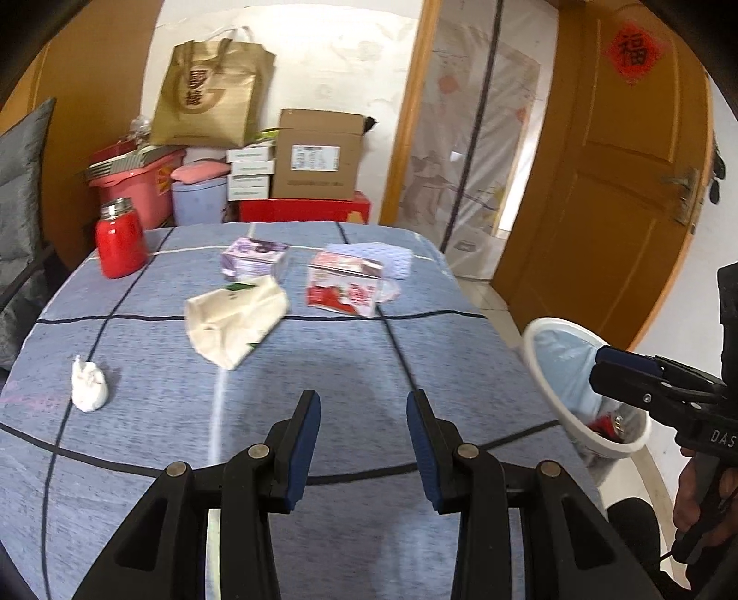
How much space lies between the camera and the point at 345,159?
2.335ft

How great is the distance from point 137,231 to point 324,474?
1.294 feet

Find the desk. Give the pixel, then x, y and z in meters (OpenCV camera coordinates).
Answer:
[360,360], at (-0.005, 0.034, 0.248)

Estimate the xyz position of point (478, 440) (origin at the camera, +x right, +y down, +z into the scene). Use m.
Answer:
(0.086, 0.091, 0.193)

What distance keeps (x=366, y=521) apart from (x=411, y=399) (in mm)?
92

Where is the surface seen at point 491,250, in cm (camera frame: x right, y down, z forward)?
(73.9, -42.2, 151.4)

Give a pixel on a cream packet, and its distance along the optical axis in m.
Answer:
[235,318], 0.231 m

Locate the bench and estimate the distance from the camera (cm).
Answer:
(322, 360), 24.0 cm

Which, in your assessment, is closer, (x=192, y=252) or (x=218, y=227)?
(x=192, y=252)

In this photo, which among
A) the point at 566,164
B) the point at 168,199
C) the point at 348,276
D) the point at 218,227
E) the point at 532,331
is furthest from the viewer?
the point at 566,164

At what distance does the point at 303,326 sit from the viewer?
0.270 meters

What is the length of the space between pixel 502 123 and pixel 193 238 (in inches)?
56.18

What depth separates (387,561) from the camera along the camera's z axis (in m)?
0.118

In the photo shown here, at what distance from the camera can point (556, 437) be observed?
0.198 meters

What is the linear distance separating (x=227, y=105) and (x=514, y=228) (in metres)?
1.467

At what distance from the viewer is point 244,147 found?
0.608m

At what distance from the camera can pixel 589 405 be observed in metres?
0.353

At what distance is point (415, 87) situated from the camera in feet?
2.295

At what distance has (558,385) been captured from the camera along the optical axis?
389mm

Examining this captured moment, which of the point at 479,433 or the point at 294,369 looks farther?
the point at 294,369
